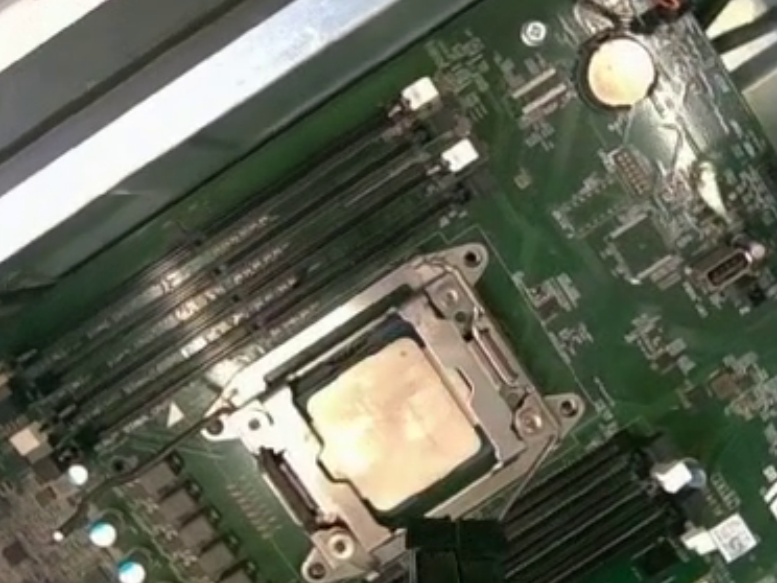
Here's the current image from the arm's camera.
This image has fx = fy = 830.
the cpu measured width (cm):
4.4
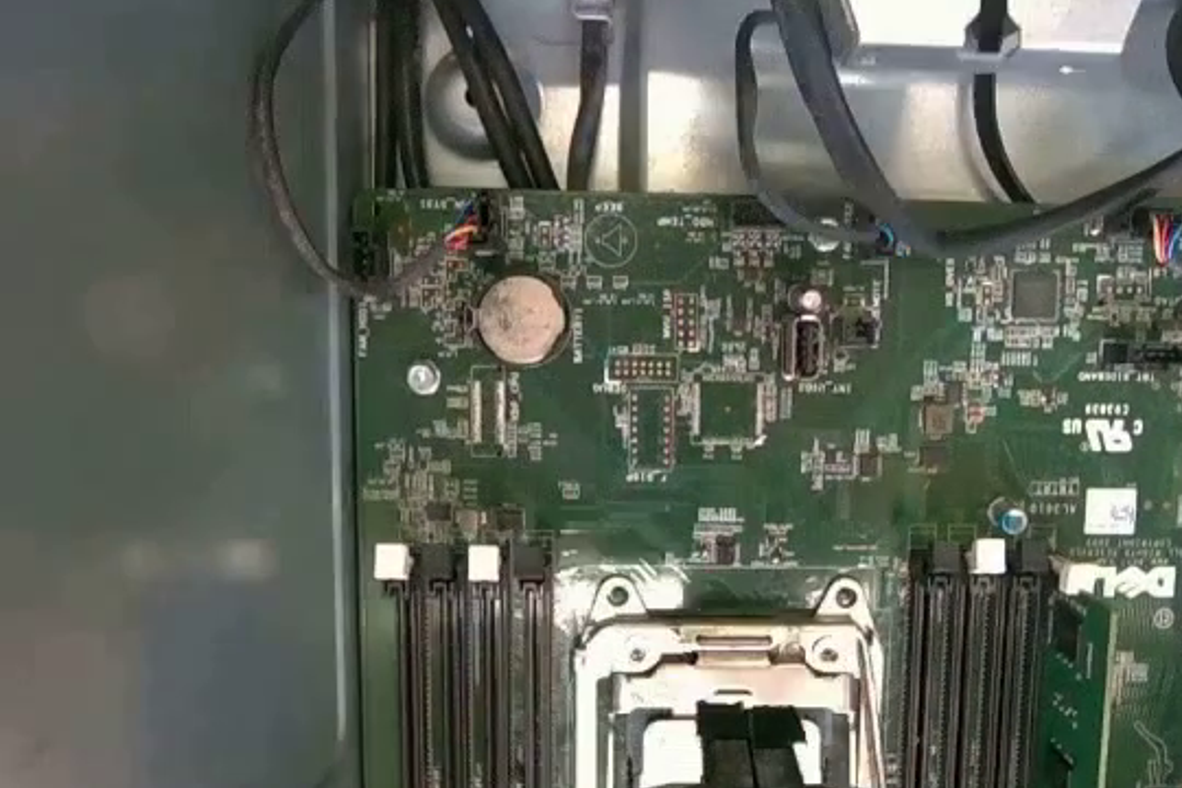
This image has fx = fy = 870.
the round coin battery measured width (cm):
2.1
